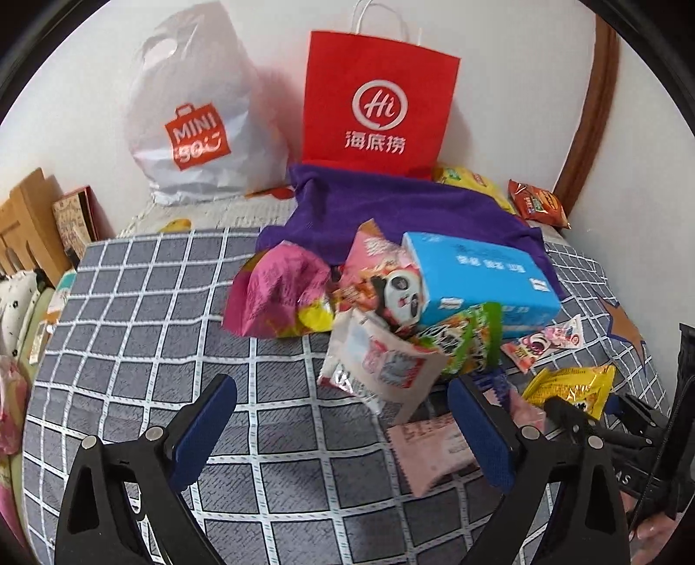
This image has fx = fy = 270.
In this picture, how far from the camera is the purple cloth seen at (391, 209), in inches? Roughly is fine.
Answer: 15 in, roughly.
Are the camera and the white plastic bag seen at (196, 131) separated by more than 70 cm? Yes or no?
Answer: No.
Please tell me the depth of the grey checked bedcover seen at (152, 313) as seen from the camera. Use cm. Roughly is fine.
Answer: Close to 20 cm.
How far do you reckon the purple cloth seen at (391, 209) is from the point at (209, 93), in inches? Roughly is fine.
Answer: Somewhere around 12 in.
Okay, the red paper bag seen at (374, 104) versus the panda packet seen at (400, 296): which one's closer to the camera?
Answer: It's the panda packet.
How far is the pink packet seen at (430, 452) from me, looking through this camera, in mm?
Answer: Roughly 140 mm.
